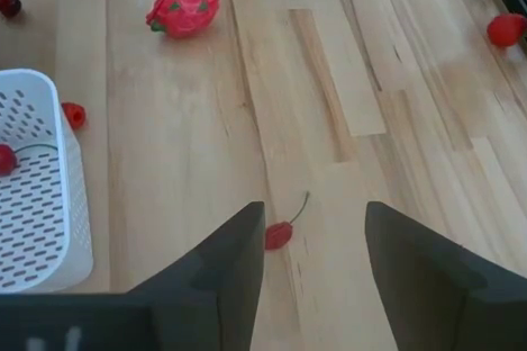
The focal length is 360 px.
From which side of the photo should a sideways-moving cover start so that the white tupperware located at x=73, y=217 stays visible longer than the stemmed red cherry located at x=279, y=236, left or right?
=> right
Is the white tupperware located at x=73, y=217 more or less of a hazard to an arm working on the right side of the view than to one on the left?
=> less
